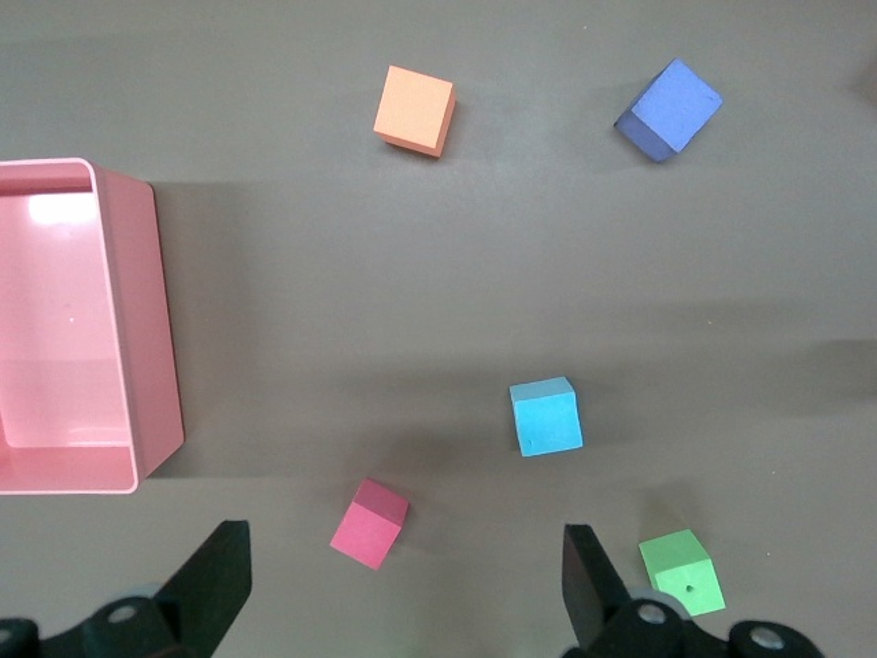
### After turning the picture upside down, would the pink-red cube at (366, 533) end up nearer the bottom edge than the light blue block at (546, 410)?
No.

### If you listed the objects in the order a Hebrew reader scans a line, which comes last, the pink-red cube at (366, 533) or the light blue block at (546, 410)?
The pink-red cube.

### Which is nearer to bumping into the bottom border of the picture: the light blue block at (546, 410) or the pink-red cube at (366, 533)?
The pink-red cube.

